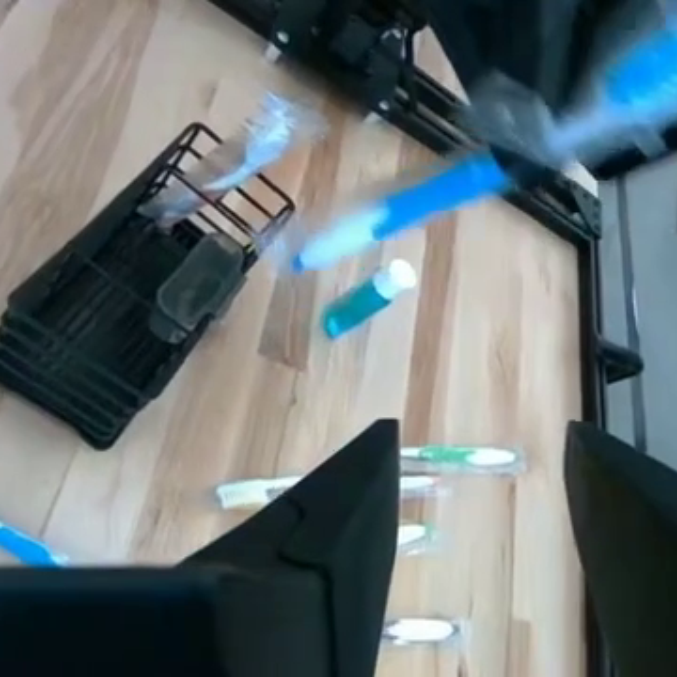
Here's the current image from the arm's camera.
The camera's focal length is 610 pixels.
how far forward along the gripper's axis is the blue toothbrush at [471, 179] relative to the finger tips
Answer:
9.0 centimeters
